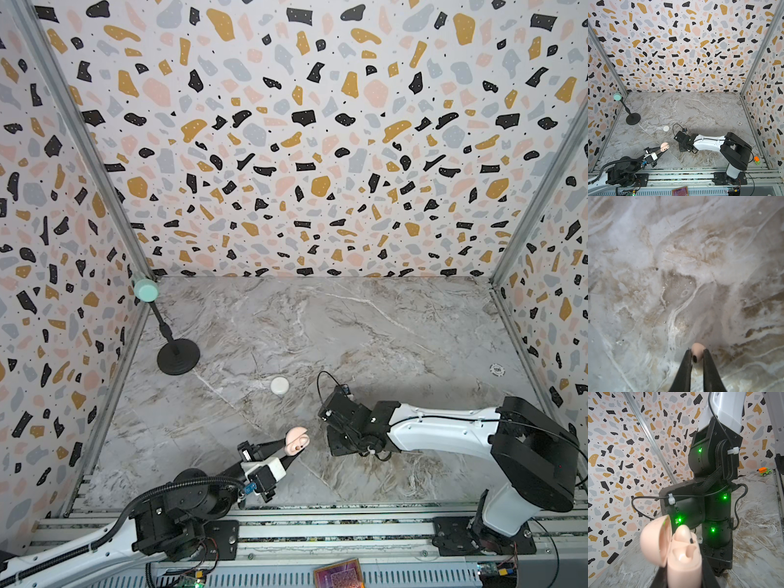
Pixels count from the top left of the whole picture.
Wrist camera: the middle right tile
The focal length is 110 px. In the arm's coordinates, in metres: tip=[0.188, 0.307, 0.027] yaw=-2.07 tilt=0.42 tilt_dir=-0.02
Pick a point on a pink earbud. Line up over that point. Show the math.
Pink earbud: at (696, 347)
Where the gripper would land: (697, 350)
Offset right in the picture ≈ -0.001 m
Offset up in the picture ≈ 0.002 m
Picture right, in the arm's axes = (cos(yaw), sin(yaw)) = (cos(-2.07), sin(-2.07)) = (-0.479, -0.878)
Picture up, in the arm's axes = (-sin(yaw), cos(yaw)) = (0.878, -0.479)
Move = offset right × picture right + offset up × picture up = -0.001 × (-0.479, -0.878) + 0.002 × (0.878, -0.479) = (0.002, 0.000) m
Target = tip + move = (0.188, 0.307) + (0.002, 0.000) = (0.190, 0.307) m
Distance to move = √(0.002² + 0.000²) = 0.002 m
Lined up already (within 0.02 m)? 0.002 < 0.02, so yes
